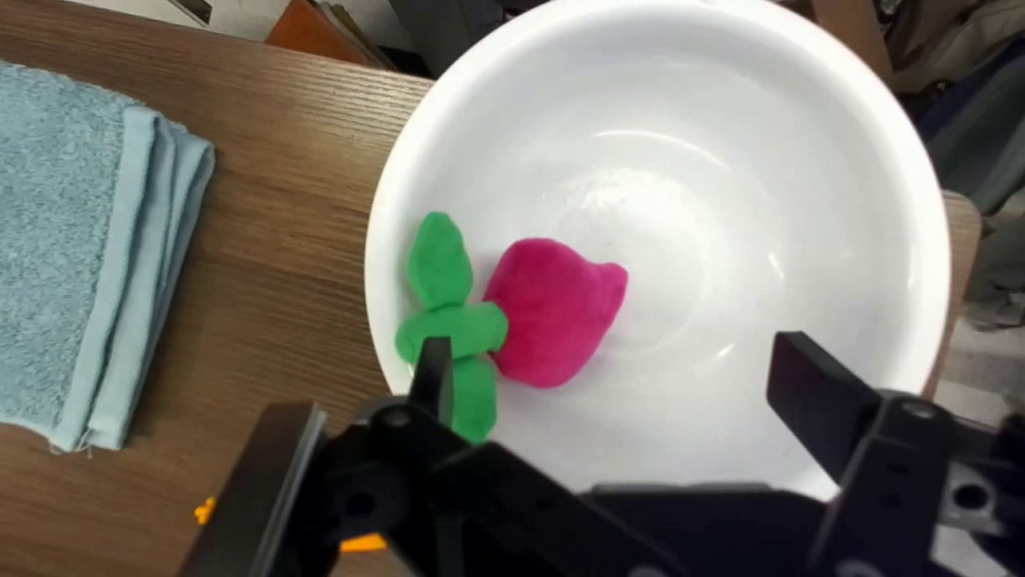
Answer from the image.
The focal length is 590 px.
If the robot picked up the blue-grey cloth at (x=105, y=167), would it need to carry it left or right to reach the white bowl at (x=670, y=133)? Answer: Right.
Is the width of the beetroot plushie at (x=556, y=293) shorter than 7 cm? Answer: Yes.
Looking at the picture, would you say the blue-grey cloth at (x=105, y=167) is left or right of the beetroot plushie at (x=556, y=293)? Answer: Left.
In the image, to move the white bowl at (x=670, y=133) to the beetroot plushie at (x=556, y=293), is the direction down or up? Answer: Down.
